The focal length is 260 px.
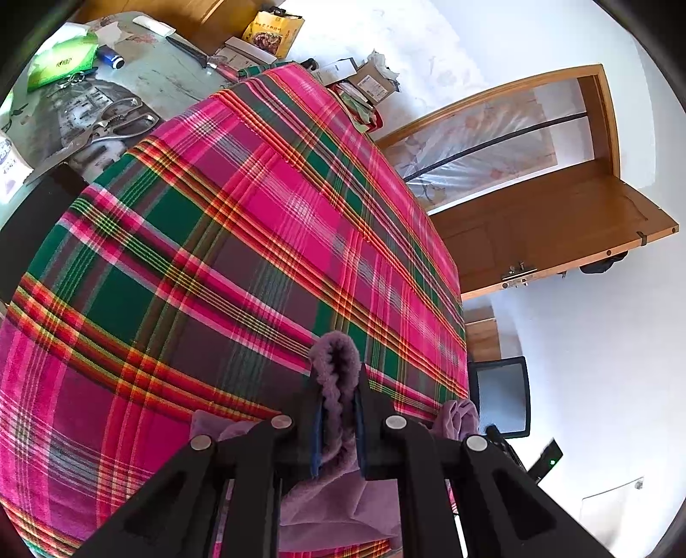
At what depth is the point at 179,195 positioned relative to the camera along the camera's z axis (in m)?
0.161

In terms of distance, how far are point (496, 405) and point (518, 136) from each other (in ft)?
5.513

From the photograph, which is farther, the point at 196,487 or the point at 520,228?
the point at 520,228

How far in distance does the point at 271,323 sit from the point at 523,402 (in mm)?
1359

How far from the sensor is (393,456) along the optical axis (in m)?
0.069

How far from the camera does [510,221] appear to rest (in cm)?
130.7

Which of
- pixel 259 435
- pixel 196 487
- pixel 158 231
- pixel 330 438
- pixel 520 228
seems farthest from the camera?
pixel 520 228

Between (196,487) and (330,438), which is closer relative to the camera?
(196,487)

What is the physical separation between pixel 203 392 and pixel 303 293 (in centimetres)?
12.8

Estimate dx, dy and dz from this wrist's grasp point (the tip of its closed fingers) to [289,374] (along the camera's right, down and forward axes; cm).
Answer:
(-4.1, 2.5, 7.7)

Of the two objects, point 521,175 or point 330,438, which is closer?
point 330,438

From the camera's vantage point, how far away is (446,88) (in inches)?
35.50

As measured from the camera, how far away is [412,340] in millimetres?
399

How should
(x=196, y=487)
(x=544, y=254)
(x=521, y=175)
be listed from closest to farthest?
(x=196, y=487) < (x=544, y=254) < (x=521, y=175)

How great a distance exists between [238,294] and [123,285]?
0.088 meters

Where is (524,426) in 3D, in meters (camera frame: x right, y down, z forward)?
(0.902, 0.611, 0.945)

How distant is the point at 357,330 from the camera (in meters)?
0.293

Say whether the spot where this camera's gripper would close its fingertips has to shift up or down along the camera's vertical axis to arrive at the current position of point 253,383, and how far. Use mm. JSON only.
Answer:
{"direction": "down", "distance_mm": 25}

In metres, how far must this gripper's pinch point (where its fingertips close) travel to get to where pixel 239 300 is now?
0.101

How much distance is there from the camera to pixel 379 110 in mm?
1087

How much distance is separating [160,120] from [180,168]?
0.231 metres

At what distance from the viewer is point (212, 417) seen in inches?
5.68

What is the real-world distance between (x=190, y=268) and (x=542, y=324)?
160.8 centimetres

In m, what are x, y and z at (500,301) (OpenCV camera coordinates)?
(0.989, 0.005, 1.404)

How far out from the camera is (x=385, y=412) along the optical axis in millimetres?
86

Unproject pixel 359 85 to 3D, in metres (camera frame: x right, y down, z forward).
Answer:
(0.089, -0.959, 0.878)

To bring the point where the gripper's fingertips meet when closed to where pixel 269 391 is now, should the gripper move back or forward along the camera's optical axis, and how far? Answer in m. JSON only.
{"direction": "forward", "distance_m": 0.058}
